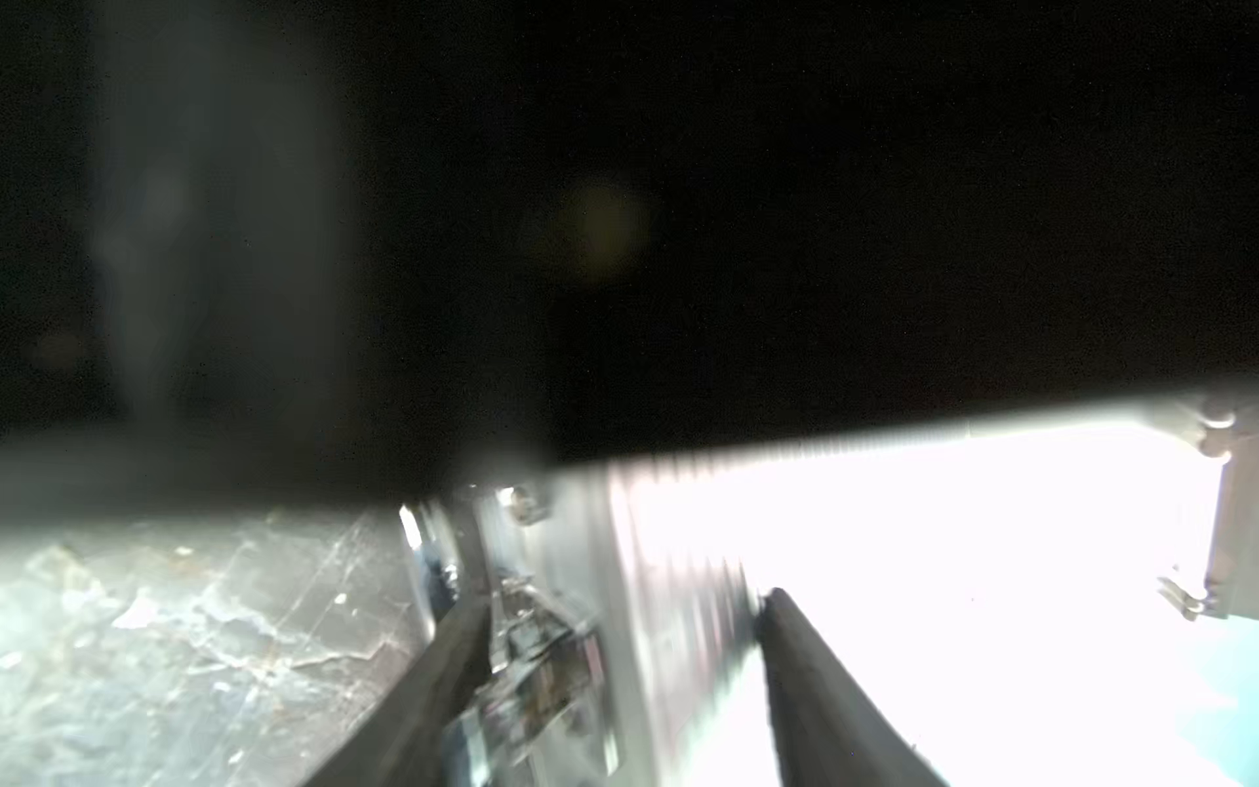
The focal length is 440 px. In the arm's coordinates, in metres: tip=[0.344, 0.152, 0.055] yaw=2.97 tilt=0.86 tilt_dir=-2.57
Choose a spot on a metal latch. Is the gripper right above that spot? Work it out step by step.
Metal latch: at (538, 654)
Spot straight below the gripper: (622, 633)
Gap right in the image ≈ -0.020 m
Gap up in the image ≈ 0.002 m
Image right, in the arm's axes = (cos(yaw), sin(yaw)) = (cos(2.97), sin(2.97)) = (-0.985, 0.171)
Image up, in the arm's axes = (-sin(yaw), cos(yaw)) = (-0.171, -0.985)
Move = gap right * image right + gap up * image up = -0.020 * (-0.985, 0.171) + 0.002 * (-0.171, -0.985) = (0.019, -0.005) m
Target = tip + move = (0.344, 0.152) + (0.019, -0.005) = (0.363, 0.147) m
Length of the move = sqrt(0.019^2 + (-0.005)^2) = 0.01965 m
Lined up (within 0.02 m)? 0.01965 < 0.02, so yes
